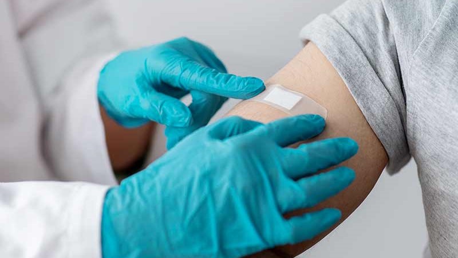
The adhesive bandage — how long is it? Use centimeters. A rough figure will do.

7 cm.

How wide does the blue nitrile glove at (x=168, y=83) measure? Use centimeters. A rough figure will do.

10 cm.

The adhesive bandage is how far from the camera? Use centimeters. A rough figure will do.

69 cm.

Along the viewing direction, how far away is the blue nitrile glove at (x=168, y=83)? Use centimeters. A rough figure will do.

81 cm.

